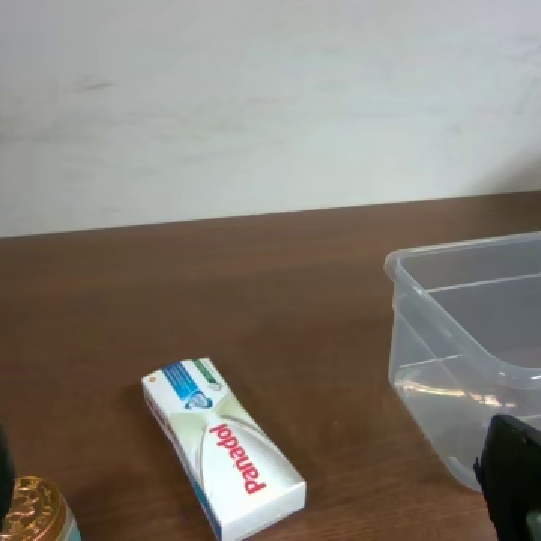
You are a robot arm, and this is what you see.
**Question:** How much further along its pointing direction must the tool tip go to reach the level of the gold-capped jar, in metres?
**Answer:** 0.070

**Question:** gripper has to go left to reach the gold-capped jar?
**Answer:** yes

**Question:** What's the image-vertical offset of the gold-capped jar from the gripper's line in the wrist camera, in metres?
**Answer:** down: 0.117

